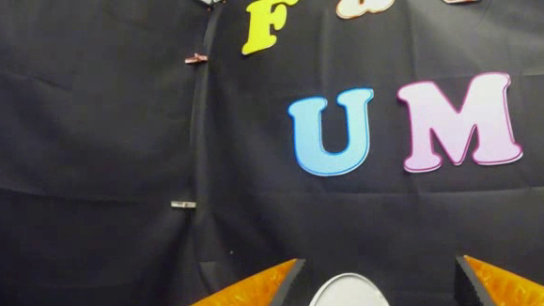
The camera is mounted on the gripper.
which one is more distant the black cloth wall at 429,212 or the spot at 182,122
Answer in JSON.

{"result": "spot at 182,122"}

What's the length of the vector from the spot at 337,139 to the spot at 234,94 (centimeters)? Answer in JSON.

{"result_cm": 54.3}

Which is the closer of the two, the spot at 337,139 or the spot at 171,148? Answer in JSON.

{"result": "spot at 337,139"}

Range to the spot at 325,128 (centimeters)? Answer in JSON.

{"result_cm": 104.9}

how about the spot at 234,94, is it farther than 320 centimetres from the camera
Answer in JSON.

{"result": false}

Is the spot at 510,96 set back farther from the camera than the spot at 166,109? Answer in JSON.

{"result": false}

